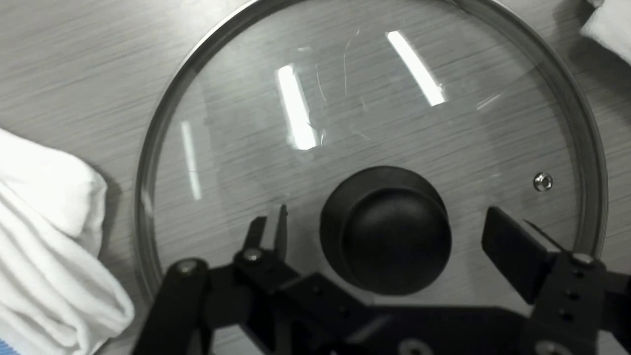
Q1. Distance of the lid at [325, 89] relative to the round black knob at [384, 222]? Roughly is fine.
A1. Around 8cm

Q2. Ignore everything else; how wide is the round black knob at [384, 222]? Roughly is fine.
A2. Around 6cm

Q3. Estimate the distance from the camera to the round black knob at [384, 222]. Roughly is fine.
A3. Around 15cm

